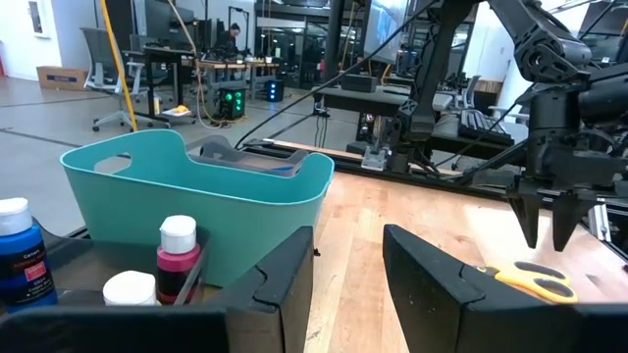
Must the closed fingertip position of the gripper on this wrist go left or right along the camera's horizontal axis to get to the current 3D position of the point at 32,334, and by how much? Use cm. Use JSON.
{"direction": "left", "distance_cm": 4.3}

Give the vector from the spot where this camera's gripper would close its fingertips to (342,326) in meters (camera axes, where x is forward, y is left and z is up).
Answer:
(0.202, -0.016, -0.124)

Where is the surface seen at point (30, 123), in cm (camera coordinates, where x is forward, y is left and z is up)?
(357.5, 324.6, 65.2)

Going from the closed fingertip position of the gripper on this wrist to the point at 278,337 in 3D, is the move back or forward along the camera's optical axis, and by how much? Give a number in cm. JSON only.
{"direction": "back", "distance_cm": 5.2}

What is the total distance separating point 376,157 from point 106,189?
62.0 centimetres

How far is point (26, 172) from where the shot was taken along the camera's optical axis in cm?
250.5

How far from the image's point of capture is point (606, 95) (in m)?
0.349

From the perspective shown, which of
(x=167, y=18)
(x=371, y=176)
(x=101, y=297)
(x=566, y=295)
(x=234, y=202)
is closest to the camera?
(x=234, y=202)

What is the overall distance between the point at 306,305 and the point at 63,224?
2391 millimetres

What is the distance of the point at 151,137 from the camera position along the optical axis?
1.449ft

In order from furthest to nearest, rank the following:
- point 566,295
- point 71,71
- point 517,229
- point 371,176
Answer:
point 71,71 → point 371,176 → point 517,229 → point 566,295

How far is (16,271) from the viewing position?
0.252 metres

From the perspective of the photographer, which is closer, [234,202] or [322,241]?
[234,202]

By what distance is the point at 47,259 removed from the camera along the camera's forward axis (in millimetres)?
279

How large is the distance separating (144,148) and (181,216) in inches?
8.72

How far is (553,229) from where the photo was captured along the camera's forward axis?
0.424m

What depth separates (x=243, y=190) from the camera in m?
0.464

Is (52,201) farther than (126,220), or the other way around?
(52,201)

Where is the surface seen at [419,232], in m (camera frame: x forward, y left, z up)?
(0.507, -0.164, -0.084)

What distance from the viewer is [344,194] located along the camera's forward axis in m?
0.619

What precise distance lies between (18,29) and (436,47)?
21.152 feet

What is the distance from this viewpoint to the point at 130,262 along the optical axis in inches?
12.72

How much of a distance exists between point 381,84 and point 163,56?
3.156m

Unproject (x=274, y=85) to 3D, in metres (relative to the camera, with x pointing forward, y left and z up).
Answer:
(4.968, 0.662, 1.480)

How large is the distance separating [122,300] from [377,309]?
0.809 feet

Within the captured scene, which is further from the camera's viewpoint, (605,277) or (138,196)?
(605,277)

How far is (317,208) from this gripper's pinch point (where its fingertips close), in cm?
20.1
